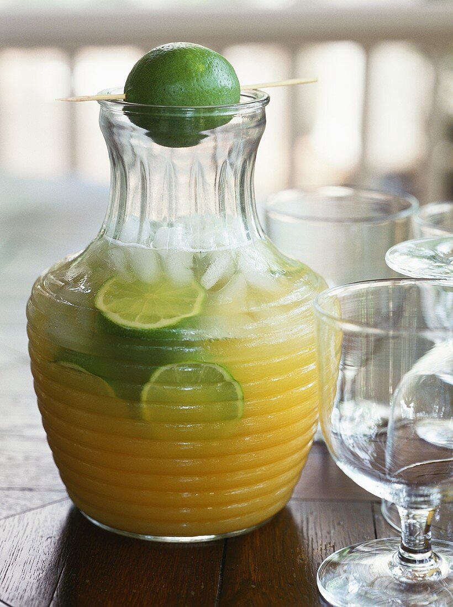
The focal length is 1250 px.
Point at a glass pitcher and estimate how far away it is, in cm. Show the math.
Location: (179, 335)
Edge pixels: (176, 539), (182, 108)
Span in the image = sqrt((182 - 176)^2 + (539 - 108)^2) = 431 px
Real span ≈ 21.1 cm
Distance from the camera = focal length * real span / span in the image = 1250 * 21.1 / 431 = 61.2 cm
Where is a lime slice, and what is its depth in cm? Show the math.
Location: (148, 302)
Edge pixels: (95, 302), (201, 302)
Span in the image = 201 - 95 = 106 px
Real span ≈ 5.1 cm
Distance from the camera = focal length * real span / span in the image = 1250 * 5.1 / 106 = 60.1 cm
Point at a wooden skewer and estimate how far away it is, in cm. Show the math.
Location: (242, 89)
Edge pixels: (56, 99), (317, 79)
Span in the image = sqrt((317 - 56)^2 + (99 - 79)^2) = 262 px
Real span ≈ 13.2 cm
Distance from the camera = focal length * real span / span in the image = 1250 * 13.2 / 262 = 63.0 cm
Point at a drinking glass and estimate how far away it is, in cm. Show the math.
Location: (340, 230)
Edge pixels: (265, 225), (410, 234)
Span in the image = sqrt((410 - 265)^2 + (234 - 225)^2) = 145 px
Real span ≈ 8.9 cm
Distance from the camera = focal length * real span / span in the image = 1250 * 8.9 / 145 = 76.7 cm
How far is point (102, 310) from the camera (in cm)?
60.1
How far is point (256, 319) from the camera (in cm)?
60.4
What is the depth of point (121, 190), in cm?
62.8
